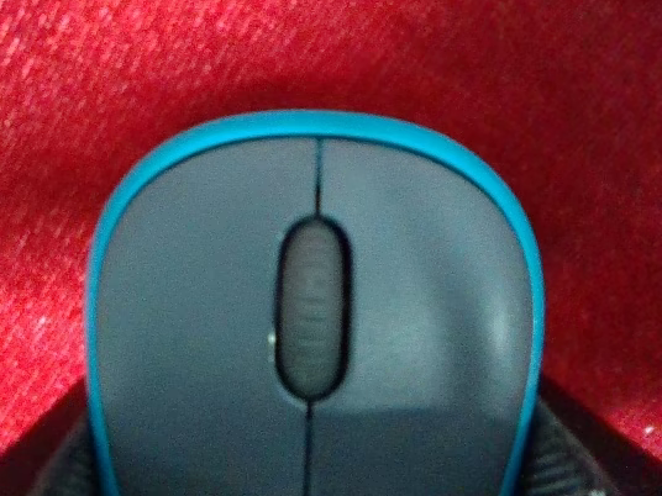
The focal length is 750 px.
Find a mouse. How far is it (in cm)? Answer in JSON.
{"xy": [314, 288], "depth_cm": 9.1}
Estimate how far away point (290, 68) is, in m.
0.10
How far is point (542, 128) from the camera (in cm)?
10.0
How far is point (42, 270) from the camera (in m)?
0.11
